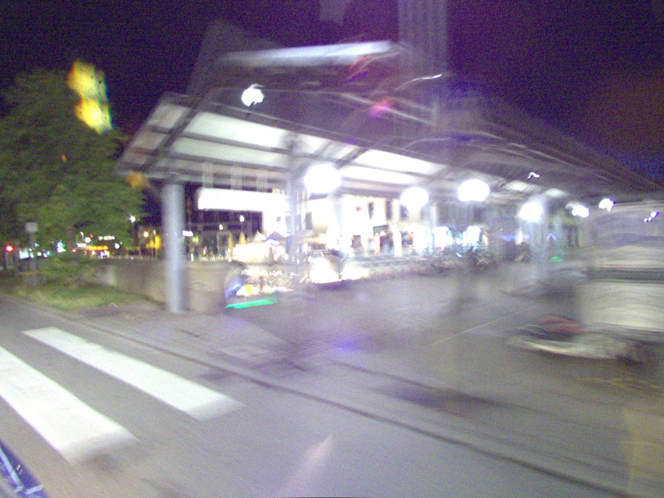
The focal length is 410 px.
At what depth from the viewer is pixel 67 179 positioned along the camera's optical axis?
11.9m

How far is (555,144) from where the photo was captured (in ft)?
35.4

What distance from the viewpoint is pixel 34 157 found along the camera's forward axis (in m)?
11.5

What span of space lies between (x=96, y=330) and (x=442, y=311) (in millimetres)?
9523

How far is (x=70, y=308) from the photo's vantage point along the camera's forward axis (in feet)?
29.9

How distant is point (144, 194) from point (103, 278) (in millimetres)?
3247

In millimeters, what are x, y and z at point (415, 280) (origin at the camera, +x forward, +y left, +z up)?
(13782, -2770, -1012)

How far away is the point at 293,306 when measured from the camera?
8949mm

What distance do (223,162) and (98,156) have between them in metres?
5.22

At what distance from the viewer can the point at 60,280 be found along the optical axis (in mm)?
15239

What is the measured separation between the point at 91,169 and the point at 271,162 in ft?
17.4

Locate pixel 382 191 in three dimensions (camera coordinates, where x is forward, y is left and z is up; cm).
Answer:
(1741, -214, 236)

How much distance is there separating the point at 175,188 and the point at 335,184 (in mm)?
7230

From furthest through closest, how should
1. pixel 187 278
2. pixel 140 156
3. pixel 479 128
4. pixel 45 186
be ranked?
pixel 45 186 > pixel 140 156 > pixel 187 278 > pixel 479 128

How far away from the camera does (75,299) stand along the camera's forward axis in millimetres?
10280

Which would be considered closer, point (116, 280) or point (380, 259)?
point (116, 280)

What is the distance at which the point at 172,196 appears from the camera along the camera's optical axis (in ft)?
29.6

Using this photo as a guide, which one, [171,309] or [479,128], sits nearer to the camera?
[479,128]

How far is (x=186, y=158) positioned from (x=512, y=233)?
935cm

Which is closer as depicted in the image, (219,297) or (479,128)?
(479,128)

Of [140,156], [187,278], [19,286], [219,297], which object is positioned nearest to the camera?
[219,297]

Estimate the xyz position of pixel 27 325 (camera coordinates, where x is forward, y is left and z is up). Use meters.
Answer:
(7.90, 5.84, -1.43)

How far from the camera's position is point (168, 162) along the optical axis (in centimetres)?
1081
